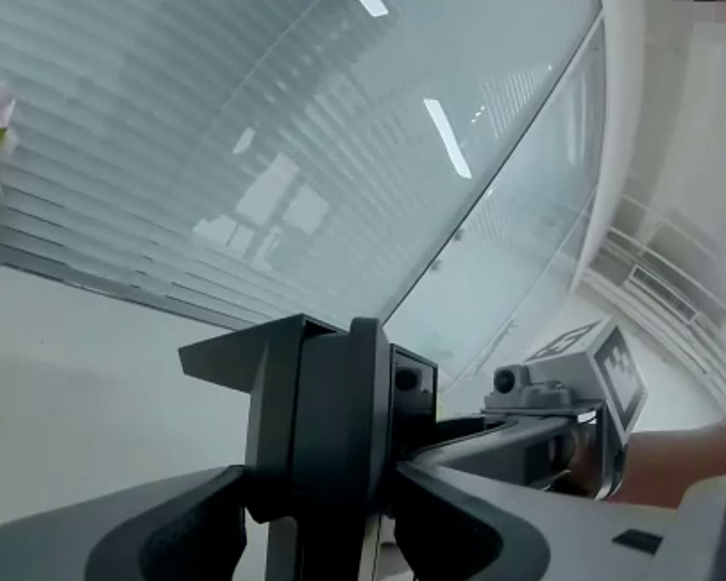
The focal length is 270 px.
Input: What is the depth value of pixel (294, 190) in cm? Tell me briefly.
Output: Close to 39 cm.
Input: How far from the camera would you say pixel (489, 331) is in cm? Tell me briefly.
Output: Depth: 133 cm.
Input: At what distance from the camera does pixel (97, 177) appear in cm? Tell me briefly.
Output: Looks like 21 cm.
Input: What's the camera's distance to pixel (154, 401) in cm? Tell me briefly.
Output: About 23 cm.
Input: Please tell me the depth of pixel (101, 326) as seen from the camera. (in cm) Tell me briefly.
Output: 22 cm.
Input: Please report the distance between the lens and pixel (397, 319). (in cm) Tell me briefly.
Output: Its depth is about 72 cm.
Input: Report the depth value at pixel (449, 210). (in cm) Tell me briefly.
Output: Somewhere near 64 cm.
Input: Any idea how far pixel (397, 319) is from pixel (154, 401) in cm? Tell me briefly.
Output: 59 cm or so.
